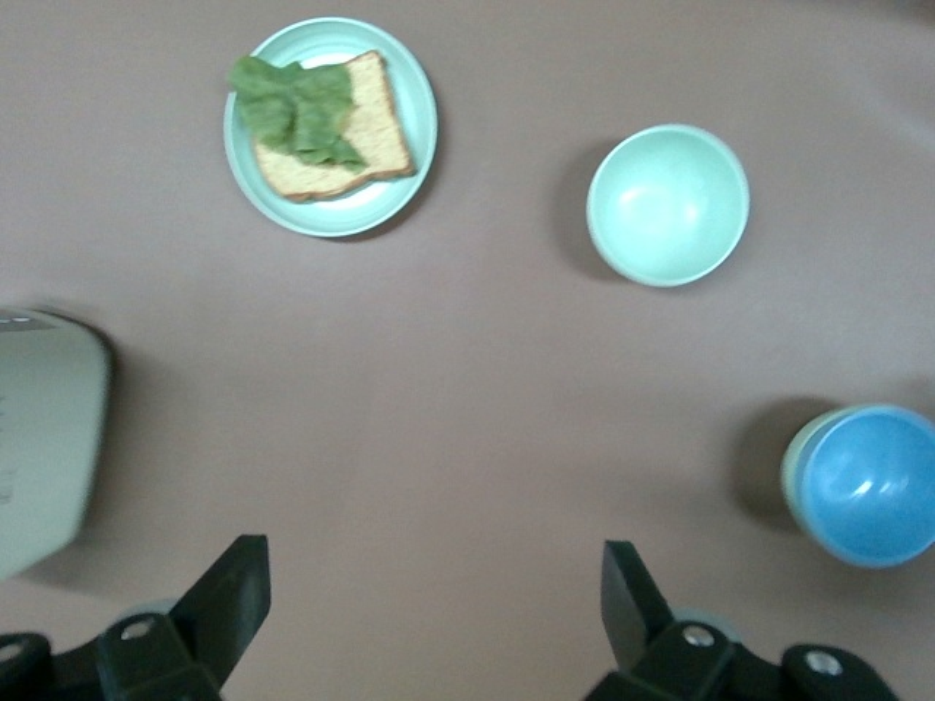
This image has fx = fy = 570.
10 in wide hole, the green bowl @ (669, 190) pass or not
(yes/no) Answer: yes
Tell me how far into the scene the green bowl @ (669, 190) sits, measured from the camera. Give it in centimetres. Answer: about 52.3 cm
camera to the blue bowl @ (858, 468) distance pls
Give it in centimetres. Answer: about 52.3 cm
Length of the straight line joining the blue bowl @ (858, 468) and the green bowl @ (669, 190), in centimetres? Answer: about 31.3 cm
